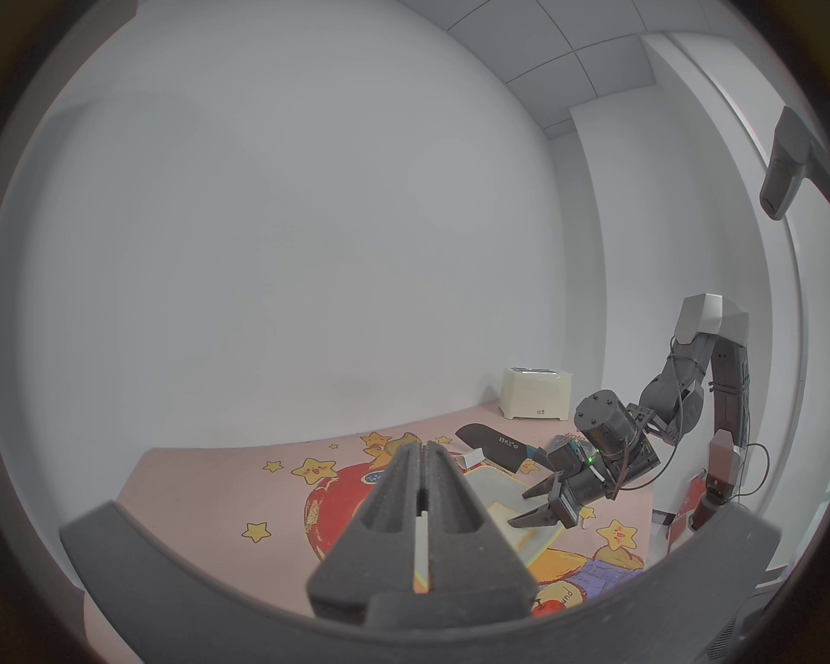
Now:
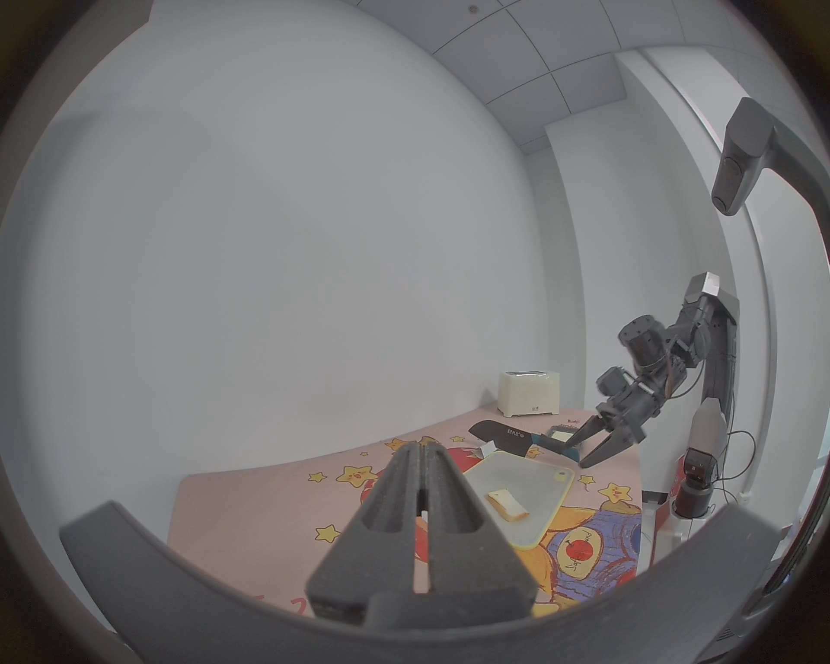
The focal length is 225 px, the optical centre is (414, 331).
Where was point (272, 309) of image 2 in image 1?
[241, 281]
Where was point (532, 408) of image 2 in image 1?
[537, 411]
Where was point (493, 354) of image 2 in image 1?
[499, 347]
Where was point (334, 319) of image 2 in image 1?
[309, 295]
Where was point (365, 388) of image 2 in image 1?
[341, 374]
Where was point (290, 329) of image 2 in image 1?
[259, 303]
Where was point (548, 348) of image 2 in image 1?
[564, 346]
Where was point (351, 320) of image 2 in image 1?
[329, 298]
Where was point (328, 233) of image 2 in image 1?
[309, 202]
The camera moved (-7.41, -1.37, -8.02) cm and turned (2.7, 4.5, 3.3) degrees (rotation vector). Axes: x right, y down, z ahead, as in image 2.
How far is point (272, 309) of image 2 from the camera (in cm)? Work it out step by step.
In image 1: (241, 281)
Lens distortion: too large to triangulate
Depth by eye ≈ 42.5 cm
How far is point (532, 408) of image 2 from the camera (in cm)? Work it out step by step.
In image 1: (537, 411)
Lens distortion: too large to triangulate
Depth by eye ≈ 75.9 cm
